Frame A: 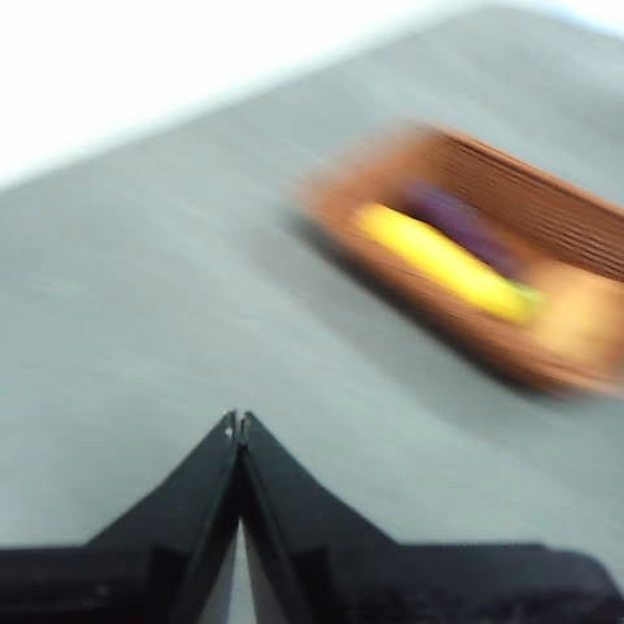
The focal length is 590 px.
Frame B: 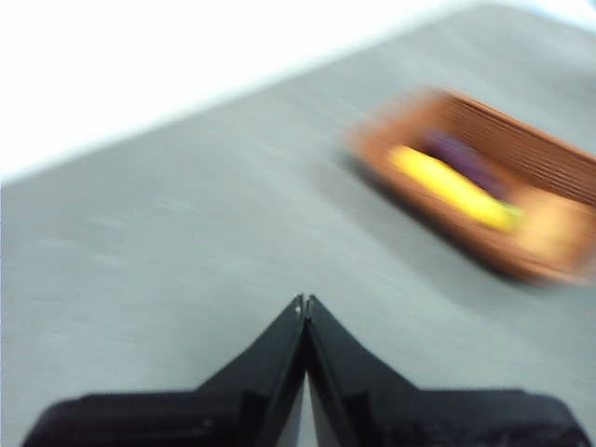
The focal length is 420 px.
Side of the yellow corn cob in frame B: right.
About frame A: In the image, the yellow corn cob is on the right.
